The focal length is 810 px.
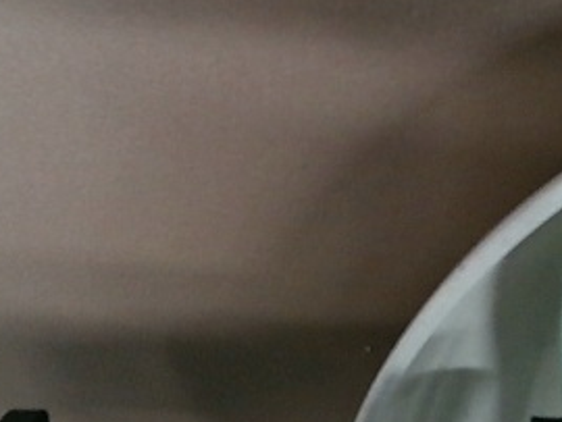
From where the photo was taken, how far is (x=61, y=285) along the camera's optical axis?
149mm

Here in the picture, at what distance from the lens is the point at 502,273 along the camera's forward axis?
14.4cm

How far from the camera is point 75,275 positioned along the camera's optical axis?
0.148m

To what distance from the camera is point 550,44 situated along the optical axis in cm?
12.7

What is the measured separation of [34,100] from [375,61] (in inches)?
2.21

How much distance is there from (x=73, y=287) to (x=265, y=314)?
3.5 cm

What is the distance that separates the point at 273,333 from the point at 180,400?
2.4cm

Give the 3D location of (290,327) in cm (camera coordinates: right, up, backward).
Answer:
(0.2, -2.2, -15.4)

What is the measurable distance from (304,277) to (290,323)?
10 mm

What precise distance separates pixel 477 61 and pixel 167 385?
0.278 feet

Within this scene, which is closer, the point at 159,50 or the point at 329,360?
the point at 159,50

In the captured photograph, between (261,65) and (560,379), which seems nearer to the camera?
(261,65)

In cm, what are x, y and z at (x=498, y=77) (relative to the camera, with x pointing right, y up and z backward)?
(3.6, 2.2, -13.0)

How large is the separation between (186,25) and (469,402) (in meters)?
0.090

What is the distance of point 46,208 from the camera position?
0.142 metres

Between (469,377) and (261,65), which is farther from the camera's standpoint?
(469,377)

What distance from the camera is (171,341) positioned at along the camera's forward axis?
155 mm

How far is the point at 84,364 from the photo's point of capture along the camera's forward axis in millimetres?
158

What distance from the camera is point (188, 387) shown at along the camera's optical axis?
0.160 m

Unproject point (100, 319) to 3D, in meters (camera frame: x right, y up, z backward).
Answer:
(-0.033, -0.020, -0.153)

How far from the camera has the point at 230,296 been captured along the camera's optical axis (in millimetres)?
150
